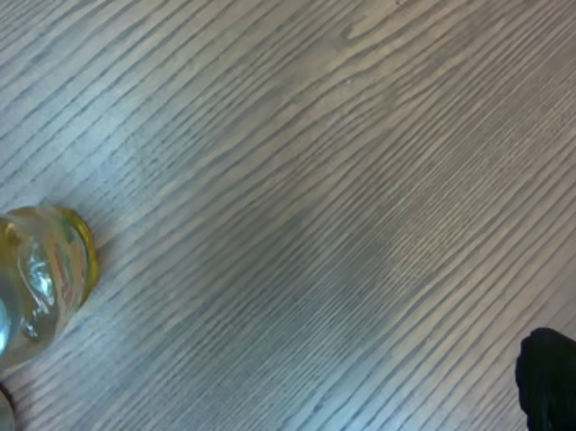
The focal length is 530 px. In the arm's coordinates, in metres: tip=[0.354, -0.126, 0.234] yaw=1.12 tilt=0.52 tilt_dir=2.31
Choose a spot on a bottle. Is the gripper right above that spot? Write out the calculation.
Bottle: at (12, 268)
Where the gripper would land: (187, 235)
Gap right in the image ≈ -0.069 m
Gap up in the image ≈ 0.001 m
Image right, in the arm's axes = (cos(yaw), sin(yaw)) = (cos(1.12), sin(1.12)) = (0.436, 0.900)
Image up, in the arm's axes = (-sin(yaw), cos(yaw)) = (-0.900, 0.436)
Move = gap right × image right + gap up × image up = -0.069 × (0.436, 0.900) + 0.001 × (-0.900, 0.436) = (-0.031, -0.062) m
Goal = tip + move = (0.354, -0.126) + (-0.031, -0.062) = (0.323, -0.188) m
Distance to move = √((-0.031)² + (-0.062)²) = 0.069 m
Lined up (within 0.02 m)? 0.069 ≥ 0.02, so no
